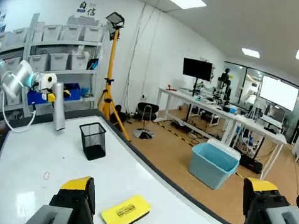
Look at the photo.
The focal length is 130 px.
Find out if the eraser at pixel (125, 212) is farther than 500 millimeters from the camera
Nope
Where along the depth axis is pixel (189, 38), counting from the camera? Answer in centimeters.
The camera is 336.0 centimeters from pixel (189, 38).
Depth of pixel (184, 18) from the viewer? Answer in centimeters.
I'd say 278.1 centimeters.
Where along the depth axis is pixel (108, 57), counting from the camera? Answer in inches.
Pixel (108, 57) sits about 90.3 inches away.
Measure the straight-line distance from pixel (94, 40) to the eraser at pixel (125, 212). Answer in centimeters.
Around 202.8 centimeters, point to point.
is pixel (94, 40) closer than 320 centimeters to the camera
Yep
